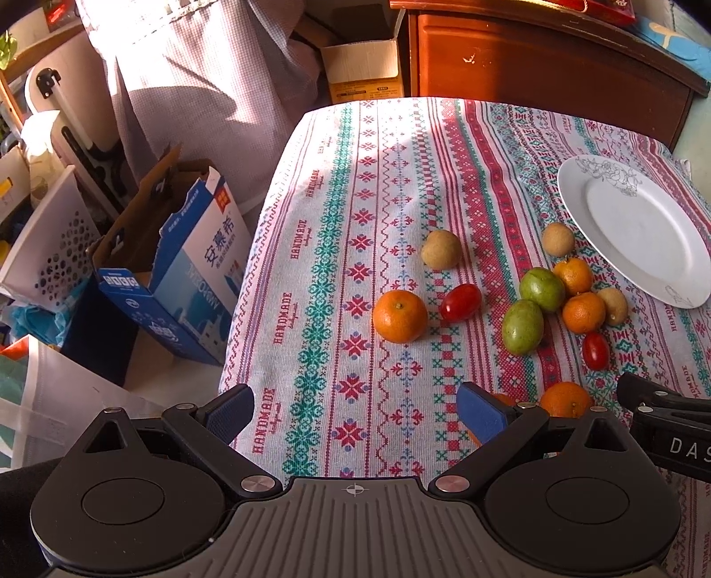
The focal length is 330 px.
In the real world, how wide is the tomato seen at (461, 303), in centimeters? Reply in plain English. A gripper closing on the tomato seen at (461, 303) needs an opening of about 2.1 centimeters.
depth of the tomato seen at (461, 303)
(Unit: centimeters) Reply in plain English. Along the camera's viewing axis, the tomato seen at (461, 303) is 20.2 centimeters out.
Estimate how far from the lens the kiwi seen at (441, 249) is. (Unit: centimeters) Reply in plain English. Measured from the camera, the kiwi seen at (441, 249) is 21.8 centimeters away.
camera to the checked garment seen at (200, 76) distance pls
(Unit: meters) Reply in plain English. The checked garment seen at (200, 76) sits 0.374 meters from the camera.
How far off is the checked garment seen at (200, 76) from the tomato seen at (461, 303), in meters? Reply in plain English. Taking depth into account, the tomato seen at (461, 303) and the checked garment seen at (200, 76) are 0.495 meters apart.
